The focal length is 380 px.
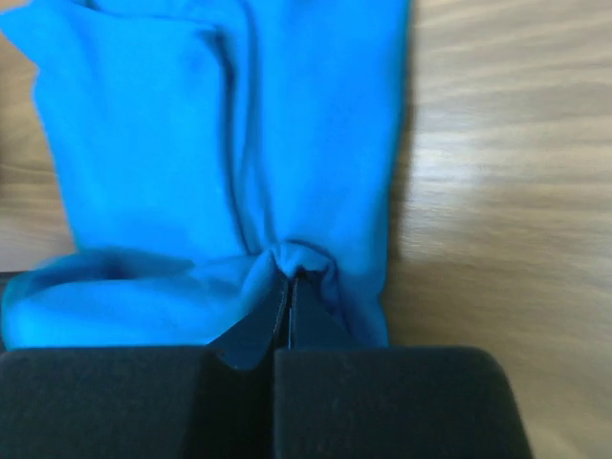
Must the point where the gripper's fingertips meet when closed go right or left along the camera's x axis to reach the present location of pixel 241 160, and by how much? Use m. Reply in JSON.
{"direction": "left", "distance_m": 0.022}

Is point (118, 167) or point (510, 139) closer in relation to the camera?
point (510, 139)

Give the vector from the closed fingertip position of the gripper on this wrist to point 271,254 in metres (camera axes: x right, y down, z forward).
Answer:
(-0.009, -0.010, 0.003)

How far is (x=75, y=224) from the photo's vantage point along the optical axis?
0.24 m

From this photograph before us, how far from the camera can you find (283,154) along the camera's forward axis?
14.4 centimetres

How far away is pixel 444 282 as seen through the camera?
12.5 cm

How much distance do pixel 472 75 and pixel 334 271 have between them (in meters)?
0.08

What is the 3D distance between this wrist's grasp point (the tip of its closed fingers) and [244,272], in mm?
26

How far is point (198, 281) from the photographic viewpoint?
17.5 centimetres

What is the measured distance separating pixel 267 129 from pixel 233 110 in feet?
0.06

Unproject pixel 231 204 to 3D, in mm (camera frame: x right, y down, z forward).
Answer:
(-33, -12, 161)

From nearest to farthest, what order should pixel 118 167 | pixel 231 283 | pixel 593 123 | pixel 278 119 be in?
1. pixel 593 123
2. pixel 278 119
3. pixel 231 283
4. pixel 118 167

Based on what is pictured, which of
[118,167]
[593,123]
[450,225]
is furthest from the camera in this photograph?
[118,167]

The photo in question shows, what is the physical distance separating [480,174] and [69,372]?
0.11m

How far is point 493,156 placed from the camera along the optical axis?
0.357ft

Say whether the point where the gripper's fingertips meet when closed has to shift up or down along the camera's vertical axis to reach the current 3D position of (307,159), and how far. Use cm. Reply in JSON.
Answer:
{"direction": "up", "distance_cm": 4.6}

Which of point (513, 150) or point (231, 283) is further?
point (231, 283)

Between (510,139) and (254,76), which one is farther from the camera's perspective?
(254,76)

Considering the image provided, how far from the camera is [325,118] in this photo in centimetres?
13.0

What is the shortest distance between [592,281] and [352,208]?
7.2 cm

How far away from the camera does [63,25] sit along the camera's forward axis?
7.99 inches

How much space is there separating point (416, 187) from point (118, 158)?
6.45 inches

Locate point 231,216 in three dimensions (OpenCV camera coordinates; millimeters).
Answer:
(-33, -6, 161)

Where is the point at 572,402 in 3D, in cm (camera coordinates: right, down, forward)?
(7.8, 5.1, 11.0)

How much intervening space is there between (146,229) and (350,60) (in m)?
0.14

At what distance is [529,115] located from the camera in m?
0.10

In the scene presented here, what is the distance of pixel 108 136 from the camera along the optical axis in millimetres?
205
